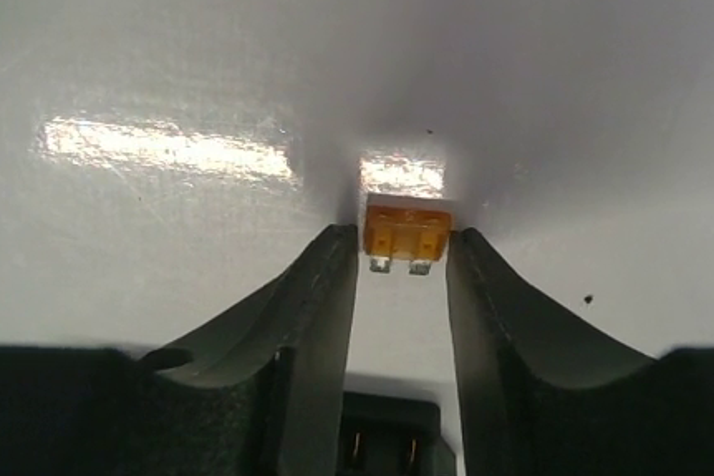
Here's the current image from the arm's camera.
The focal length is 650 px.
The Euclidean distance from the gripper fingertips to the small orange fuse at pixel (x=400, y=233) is 4mm.
